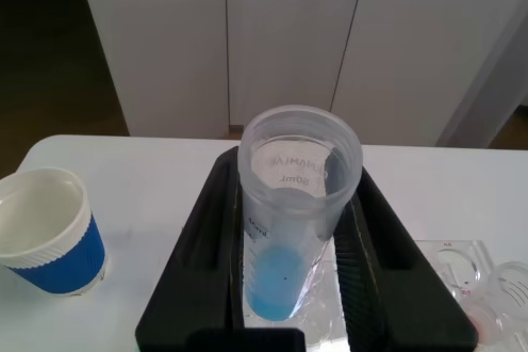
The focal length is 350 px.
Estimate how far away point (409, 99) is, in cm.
107.6
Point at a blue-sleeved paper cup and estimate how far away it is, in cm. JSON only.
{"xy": [31, 229], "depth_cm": 25.8}
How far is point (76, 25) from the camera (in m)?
2.149
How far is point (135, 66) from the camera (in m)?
1.009
